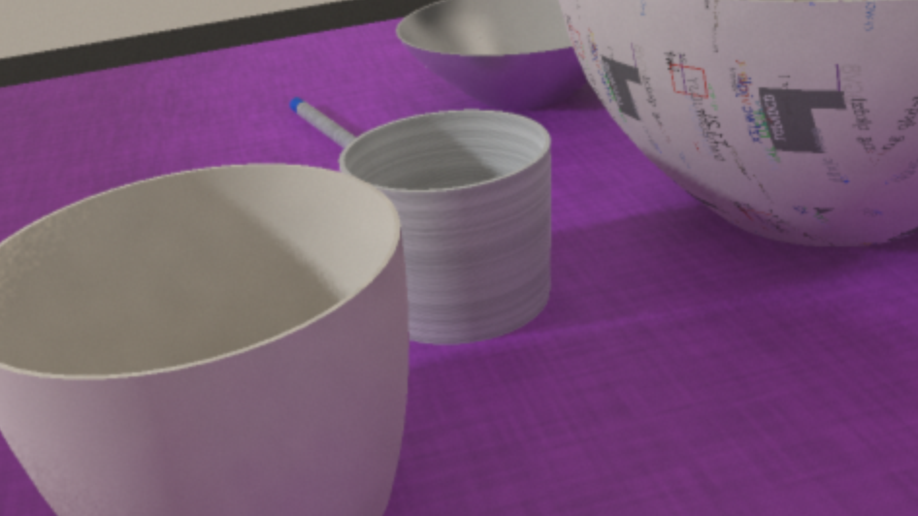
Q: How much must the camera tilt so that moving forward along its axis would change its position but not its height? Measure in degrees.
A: 28
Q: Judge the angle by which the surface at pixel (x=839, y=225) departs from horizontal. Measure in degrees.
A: 45
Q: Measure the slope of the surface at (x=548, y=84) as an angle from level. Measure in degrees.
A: 43
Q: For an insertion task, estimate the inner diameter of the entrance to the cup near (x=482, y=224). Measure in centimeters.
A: 7.4
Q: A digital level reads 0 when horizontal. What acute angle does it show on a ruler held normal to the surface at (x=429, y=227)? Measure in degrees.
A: 2
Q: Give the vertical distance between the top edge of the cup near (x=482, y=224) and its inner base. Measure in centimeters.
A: 6.0
